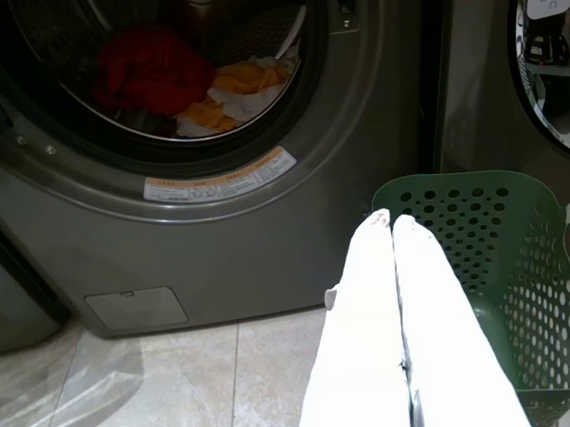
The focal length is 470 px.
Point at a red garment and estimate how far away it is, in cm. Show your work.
Pixel: (153, 77)
Edge pixels: (98, 61), (213, 78)
Size in the image = sqrt((213 - 98)^2 + (78 - 61)^2) = 116 px
Real size: about 23.0 cm
Distance = focal length * real size / size in the image = 470 * 23.0 / 116 = 93.2 cm
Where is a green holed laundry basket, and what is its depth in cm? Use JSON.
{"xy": [495, 218], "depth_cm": 79.4}
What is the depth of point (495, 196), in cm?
76.4
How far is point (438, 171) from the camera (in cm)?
77.2
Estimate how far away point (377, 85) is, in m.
0.64
